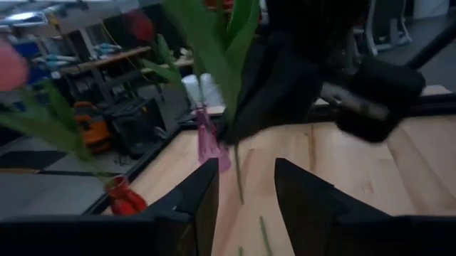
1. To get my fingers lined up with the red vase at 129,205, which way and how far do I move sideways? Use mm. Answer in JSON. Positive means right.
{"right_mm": -161}
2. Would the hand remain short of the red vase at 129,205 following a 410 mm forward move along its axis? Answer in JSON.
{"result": false}
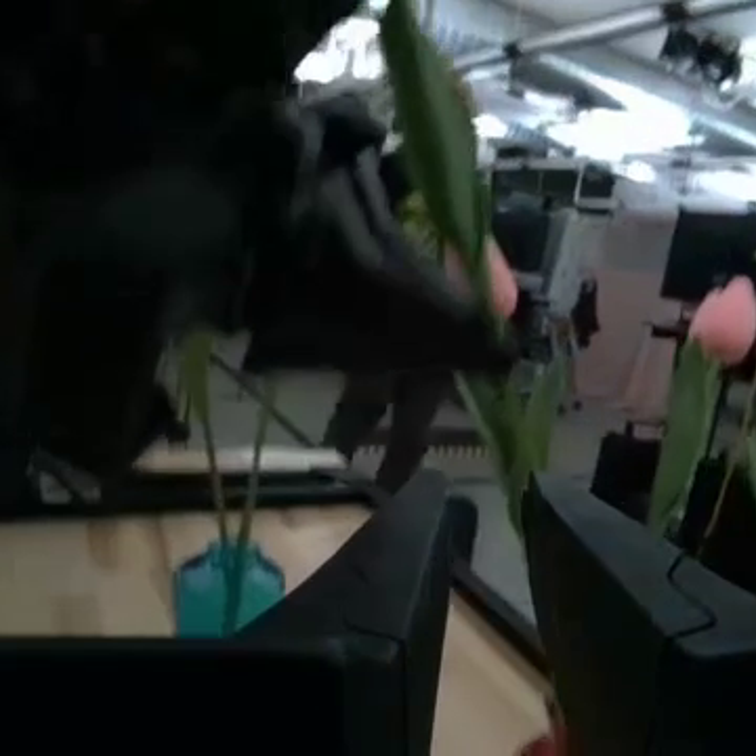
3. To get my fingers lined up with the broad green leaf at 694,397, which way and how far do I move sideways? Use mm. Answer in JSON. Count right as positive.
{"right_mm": 122}
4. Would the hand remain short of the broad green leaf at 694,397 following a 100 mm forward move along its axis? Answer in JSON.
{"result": true}
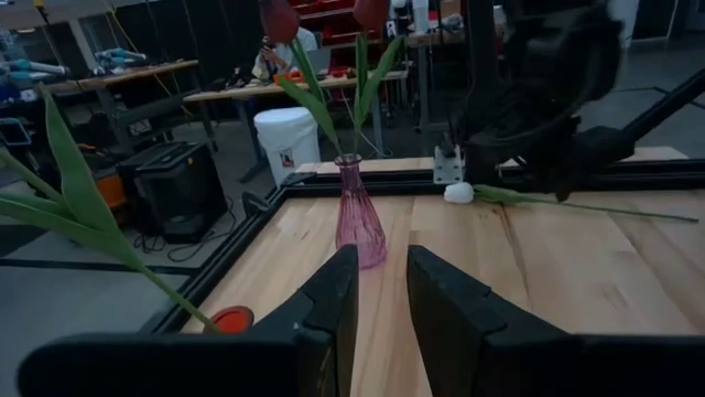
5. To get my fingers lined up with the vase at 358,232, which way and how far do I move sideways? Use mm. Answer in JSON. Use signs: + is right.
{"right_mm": -7}
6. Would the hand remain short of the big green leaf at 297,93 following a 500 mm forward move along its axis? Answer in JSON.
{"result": false}
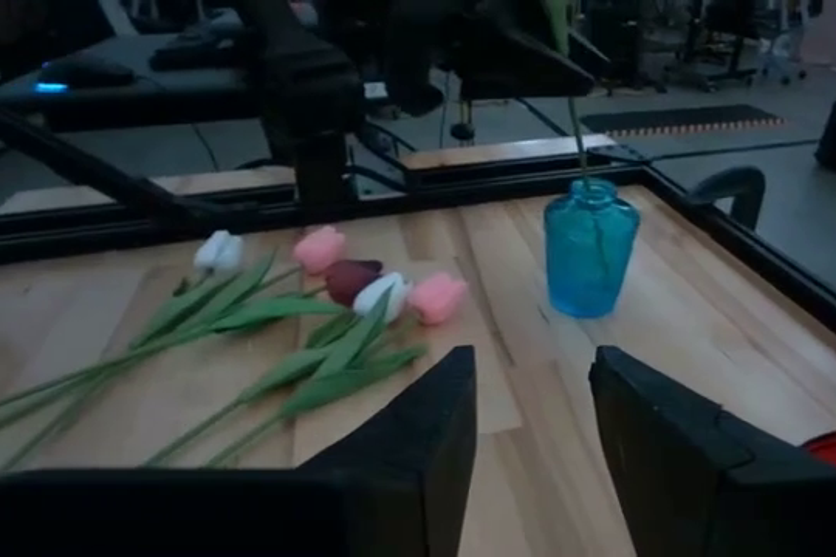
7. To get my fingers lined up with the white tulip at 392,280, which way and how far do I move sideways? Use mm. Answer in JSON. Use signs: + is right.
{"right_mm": -85}
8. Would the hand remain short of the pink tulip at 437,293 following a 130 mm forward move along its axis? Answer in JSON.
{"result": true}
